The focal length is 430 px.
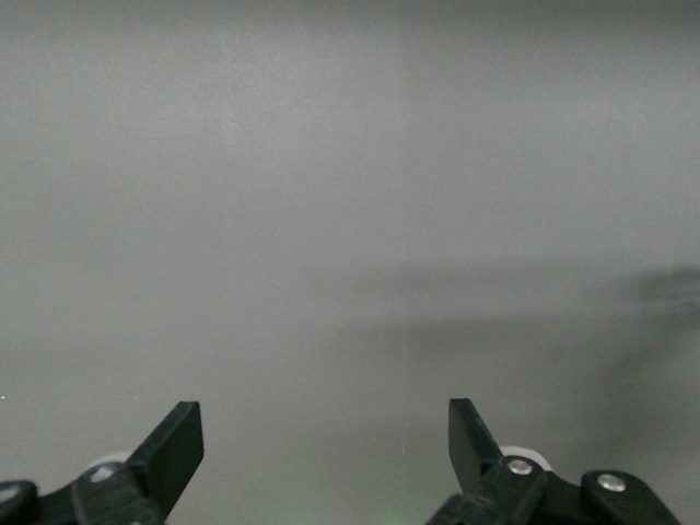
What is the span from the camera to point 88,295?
1.845ft

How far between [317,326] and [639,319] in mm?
442

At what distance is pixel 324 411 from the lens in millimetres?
604

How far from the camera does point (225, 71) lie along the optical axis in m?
0.50

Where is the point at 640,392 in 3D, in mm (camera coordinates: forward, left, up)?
(603, -412, -179)

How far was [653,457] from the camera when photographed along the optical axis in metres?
0.63

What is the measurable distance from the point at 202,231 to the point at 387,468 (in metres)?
0.43

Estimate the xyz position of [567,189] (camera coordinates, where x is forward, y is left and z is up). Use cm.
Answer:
(53.8, -27.3, 9.9)

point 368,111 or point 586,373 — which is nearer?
point 368,111

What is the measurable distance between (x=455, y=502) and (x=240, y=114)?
513 millimetres

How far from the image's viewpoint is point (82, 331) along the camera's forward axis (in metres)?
0.57

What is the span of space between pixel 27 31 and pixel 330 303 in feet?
1.58

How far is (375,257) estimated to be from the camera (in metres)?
0.56

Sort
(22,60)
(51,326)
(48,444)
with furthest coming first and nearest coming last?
(48,444)
(51,326)
(22,60)

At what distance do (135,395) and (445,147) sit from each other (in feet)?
1.78

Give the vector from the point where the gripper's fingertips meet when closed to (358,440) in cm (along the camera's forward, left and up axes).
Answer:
(45.1, -1.7, -19.0)

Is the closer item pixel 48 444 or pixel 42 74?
pixel 42 74

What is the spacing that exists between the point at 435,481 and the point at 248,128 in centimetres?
56.4

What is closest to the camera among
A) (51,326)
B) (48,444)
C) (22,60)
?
(22,60)

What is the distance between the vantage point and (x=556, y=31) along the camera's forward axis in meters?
0.50

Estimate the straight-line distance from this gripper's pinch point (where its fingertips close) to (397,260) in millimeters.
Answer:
404

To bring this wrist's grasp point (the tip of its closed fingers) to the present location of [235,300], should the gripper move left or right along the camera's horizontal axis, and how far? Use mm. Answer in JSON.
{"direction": "left", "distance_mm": 147}

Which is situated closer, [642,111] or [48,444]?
[642,111]

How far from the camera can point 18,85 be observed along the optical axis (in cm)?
50.3

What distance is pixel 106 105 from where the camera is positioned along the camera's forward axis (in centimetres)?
51.0

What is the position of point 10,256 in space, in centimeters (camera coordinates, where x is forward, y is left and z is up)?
(54.9, 44.8, 1.4)

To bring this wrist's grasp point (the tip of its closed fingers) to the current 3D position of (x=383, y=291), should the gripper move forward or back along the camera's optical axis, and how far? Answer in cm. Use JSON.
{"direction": "forward", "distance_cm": 40.2}
